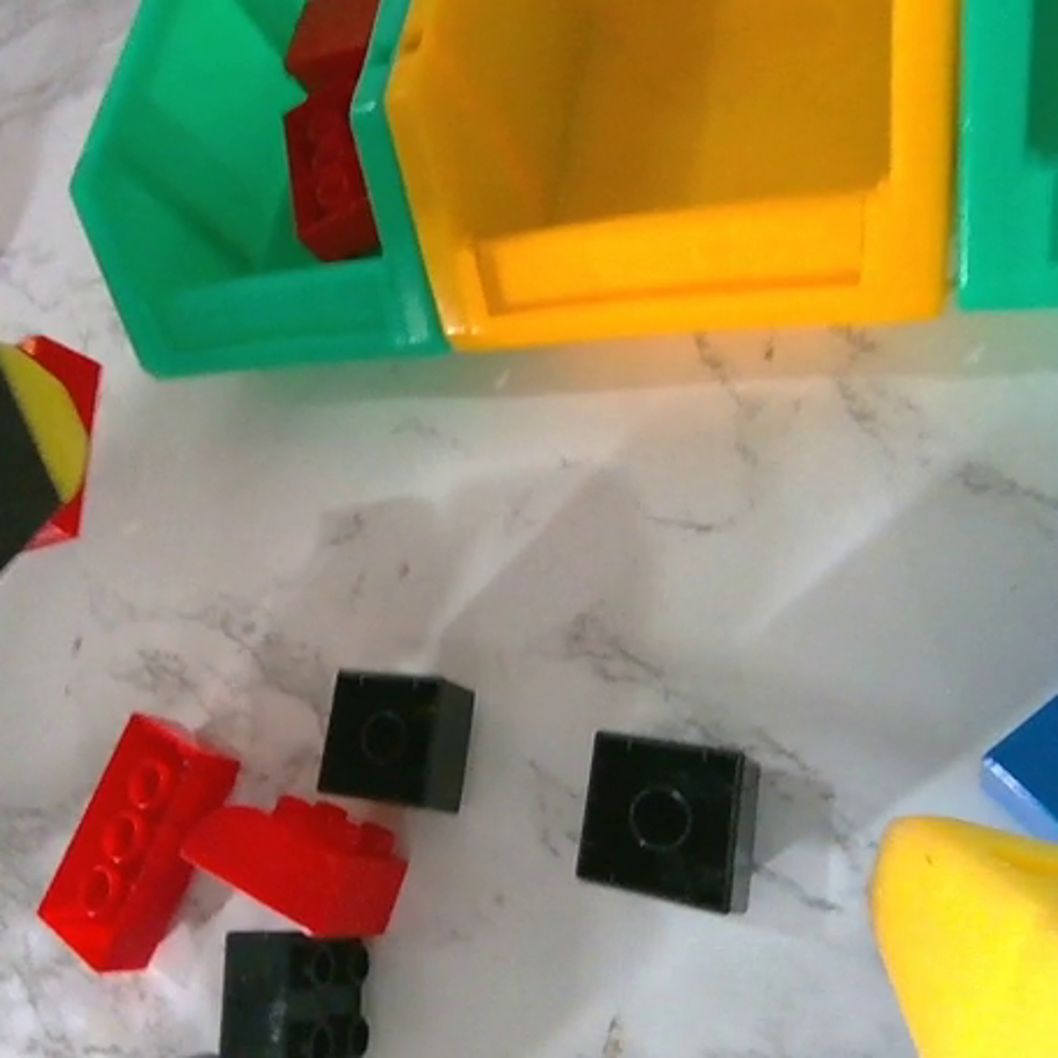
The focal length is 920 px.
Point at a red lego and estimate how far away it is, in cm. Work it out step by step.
Location: (110, 901)
Opposite edges: (84, 959), (189, 736)
Span in pixels = sqrt((189 - 84)^2 + (959 - 736)^2) = 246 px
True span ≈ 6.5 cm
Depth = focal length * true span / span in pixels = 920 * 6.5 / 246 = 24.3 cm
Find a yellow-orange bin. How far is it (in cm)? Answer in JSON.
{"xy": [657, 140], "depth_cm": 27.2}
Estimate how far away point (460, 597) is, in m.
0.256
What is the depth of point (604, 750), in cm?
19.7
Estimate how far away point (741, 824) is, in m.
0.182
